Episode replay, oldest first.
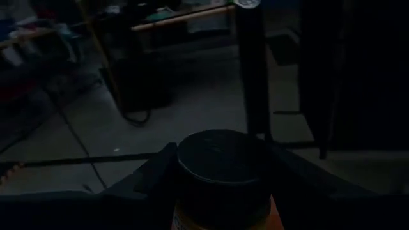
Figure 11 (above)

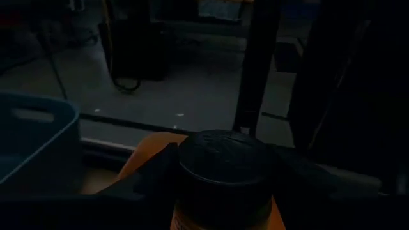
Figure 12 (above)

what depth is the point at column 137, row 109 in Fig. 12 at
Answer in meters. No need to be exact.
1.8
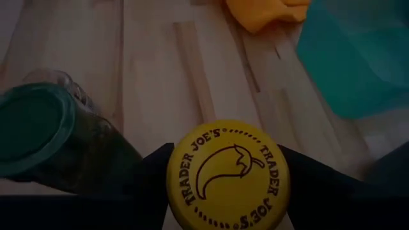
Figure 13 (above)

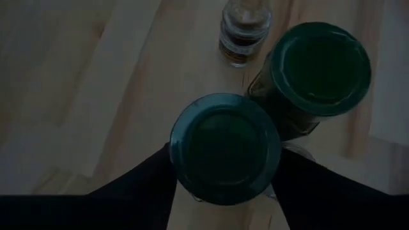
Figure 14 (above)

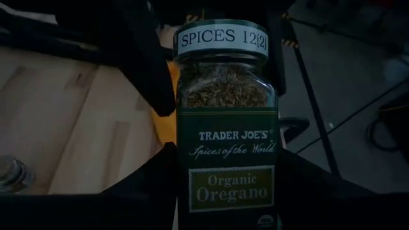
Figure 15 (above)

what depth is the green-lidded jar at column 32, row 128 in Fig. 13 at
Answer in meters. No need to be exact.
0.1
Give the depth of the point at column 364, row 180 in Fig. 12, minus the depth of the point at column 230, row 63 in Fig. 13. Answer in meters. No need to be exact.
1.1
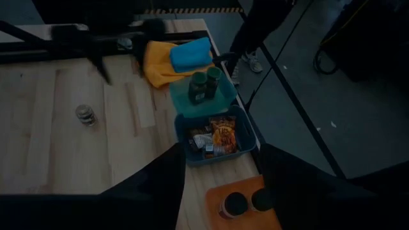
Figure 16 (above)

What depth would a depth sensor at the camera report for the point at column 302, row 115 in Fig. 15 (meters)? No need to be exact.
1.7
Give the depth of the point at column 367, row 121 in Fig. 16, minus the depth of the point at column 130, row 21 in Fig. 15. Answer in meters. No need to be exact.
1.8
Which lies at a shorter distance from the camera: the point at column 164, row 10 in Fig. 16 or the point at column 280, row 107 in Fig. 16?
point at column 280, row 107 in Fig. 16
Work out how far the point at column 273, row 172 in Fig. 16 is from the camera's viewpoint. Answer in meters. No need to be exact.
0.1
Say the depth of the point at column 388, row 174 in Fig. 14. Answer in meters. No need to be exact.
0.2
